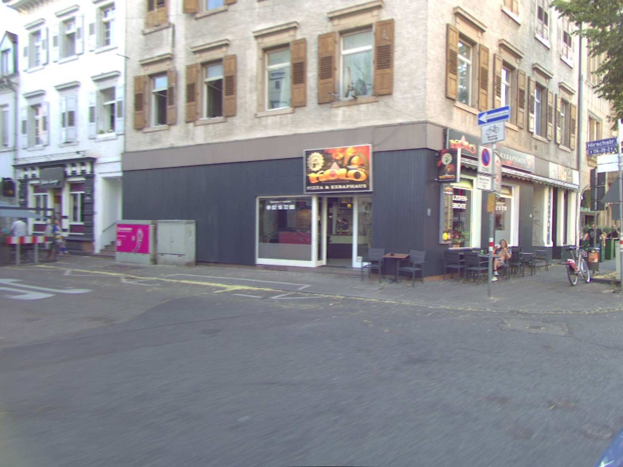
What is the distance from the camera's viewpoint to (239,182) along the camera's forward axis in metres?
13.5

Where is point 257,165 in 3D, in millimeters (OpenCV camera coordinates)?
(-1810, -2202, 13118)

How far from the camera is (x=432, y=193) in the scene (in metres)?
10.6

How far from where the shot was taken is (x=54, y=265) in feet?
48.5

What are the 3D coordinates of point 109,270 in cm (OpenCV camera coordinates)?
(-677, 120, 1340)

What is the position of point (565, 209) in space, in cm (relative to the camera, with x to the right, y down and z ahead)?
(1155, -105, 1699)

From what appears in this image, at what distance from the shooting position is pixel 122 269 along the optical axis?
13473mm

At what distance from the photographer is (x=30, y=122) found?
20424 millimetres

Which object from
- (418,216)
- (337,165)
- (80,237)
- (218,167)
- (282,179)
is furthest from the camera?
(80,237)

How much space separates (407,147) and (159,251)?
31.9ft

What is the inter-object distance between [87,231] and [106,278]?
24.7 ft

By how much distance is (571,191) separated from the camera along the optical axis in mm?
17798

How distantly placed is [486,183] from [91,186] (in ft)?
54.2

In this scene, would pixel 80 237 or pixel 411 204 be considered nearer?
pixel 411 204

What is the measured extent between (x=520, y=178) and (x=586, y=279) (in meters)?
4.38

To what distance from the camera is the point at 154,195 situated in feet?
50.9

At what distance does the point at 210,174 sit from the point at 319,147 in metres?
4.58

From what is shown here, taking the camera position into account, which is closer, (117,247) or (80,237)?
(117,247)

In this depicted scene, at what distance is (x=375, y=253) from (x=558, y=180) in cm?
997

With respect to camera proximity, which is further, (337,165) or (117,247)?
(117,247)

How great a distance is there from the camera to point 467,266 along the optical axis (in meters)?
10.5

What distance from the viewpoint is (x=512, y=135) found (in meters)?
13.6

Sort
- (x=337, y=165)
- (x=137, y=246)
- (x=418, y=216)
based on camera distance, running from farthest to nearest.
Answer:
1. (x=137, y=246)
2. (x=337, y=165)
3. (x=418, y=216)
